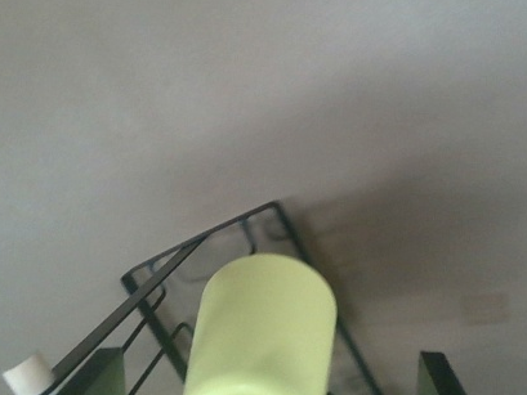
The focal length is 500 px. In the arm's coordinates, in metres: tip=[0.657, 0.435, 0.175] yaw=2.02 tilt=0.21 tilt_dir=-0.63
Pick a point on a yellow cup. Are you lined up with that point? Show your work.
Yellow cup: pixel (263, 336)
Going straight down, the gripper lands at: (302, 297)
Gap right in the image ≈ -0.010 m
Gap up in the image ≈ -0.005 m
Image right, in the arm's axes = (cos(yaw), sin(yaw)) = (cos(2.02), sin(2.02)) = (-0.434, 0.901)
Image up, in the arm's axes = (-sin(yaw), cos(yaw)) = (-0.901, -0.434)
Move = gap right * image right + gap up * image up = -0.010 * (-0.434, 0.901) + (-0.005) * (-0.901, -0.434) = (0.009, -0.007) m
New position = tip + move = (0.657, 0.435) + (0.009, -0.007) = (0.666, 0.428) m
Length of the move = sqrt(0.009^2 + (-0.007)^2) = 0.011 m
Lined up (within 0.02 m)? 0.011 < 0.02, so yes
